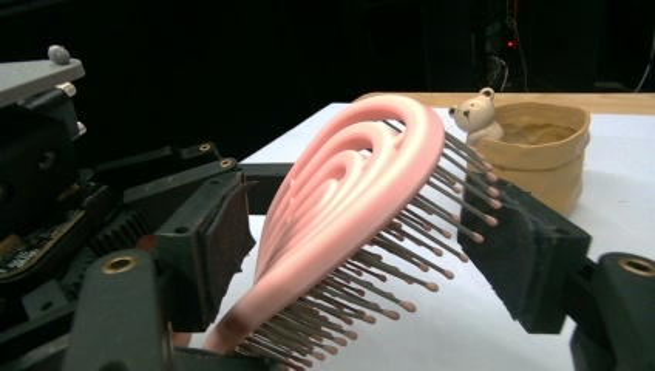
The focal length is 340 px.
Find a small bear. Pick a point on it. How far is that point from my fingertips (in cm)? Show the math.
Where the fingertips would meet: pixel (353, 205), depth ≈ 11.2 cm
Small bear: pixel (473, 113), depth ≈ 23.3 cm
Forward = object depth − fingertip depth = 23.3 − 11.2 = 12.1 cm
Right of the fingertips ≈ 9.3 cm
Down from the fingertips ≈ -5.6 cm
Total distance = √(forward² + right² + down²) = √(12.1² + 9.3² + (-5.6)²) = 16.3 cm
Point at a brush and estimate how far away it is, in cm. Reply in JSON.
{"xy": [383, 150], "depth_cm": 8.3}
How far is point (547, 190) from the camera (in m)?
0.23
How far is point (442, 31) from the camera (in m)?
1.39
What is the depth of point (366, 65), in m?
1.50
